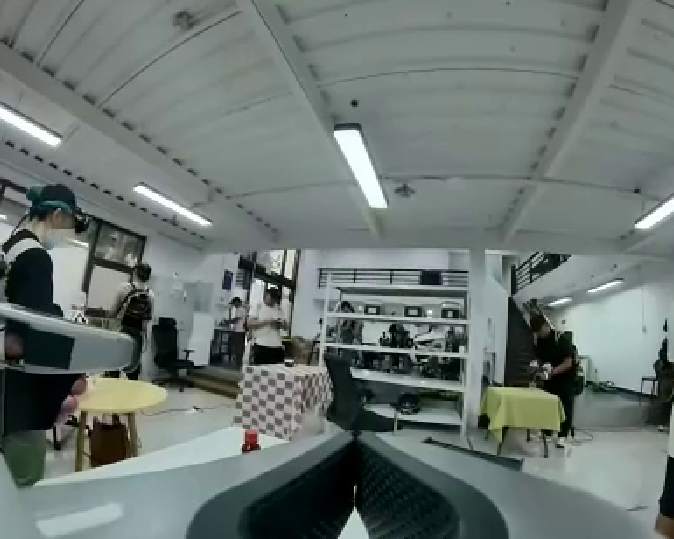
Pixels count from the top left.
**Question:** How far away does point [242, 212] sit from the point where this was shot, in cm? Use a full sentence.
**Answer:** The distance between the lens and point [242, 212] is 407.7 cm.

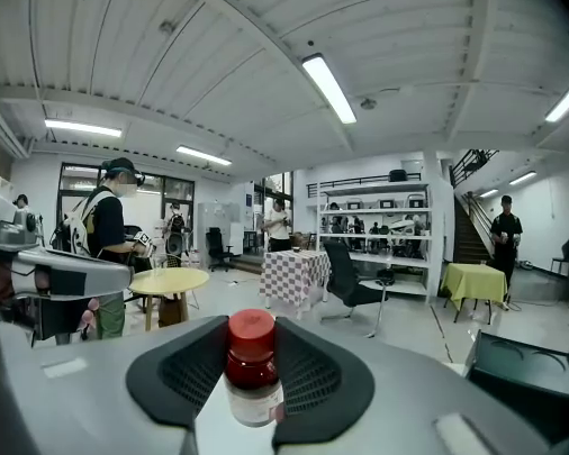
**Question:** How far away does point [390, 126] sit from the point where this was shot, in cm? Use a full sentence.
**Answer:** The distance between the lens and point [390, 126] is 262.0 cm.

